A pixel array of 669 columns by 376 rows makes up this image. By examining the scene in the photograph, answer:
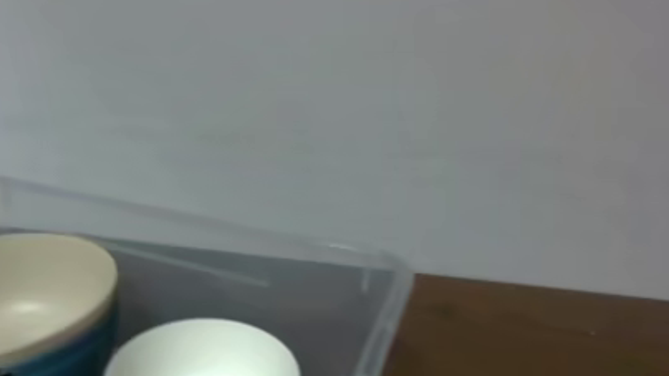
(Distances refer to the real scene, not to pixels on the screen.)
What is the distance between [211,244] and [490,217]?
0.329m

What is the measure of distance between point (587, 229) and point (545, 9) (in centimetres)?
22.8

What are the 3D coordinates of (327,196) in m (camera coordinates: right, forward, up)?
(-0.010, 0.604, -0.010)

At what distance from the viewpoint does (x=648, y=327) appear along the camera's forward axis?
55.4cm

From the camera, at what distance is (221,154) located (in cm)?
59.9

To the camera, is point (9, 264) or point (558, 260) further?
point (558, 260)

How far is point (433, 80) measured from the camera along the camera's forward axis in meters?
0.557

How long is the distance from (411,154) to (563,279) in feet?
0.716

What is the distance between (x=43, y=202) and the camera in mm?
418

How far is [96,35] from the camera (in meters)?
0.570

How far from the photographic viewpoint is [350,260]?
0.355 meters

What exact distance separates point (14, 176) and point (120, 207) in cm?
32.2

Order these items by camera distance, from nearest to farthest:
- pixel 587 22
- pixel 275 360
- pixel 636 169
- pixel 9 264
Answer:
1. pixel 275 360
2. pixel 9 264
3. pixel 587 22
4. pixel 636 169

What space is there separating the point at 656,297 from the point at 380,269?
41.9 cm

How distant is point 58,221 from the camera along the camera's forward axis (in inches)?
16.39

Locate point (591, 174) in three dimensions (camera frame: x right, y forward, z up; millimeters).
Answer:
(256, 574, 12)

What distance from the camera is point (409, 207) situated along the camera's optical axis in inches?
23.66

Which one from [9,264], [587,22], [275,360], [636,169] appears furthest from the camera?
[636,169]

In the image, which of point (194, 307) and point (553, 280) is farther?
point (553, 280)

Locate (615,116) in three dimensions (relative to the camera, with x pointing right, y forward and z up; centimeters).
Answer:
(26.8, 55.6, 6.7)

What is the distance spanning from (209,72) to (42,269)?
27.5 centimetres

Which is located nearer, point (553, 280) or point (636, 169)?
point (636, 169)

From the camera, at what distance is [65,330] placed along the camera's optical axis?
0.298m
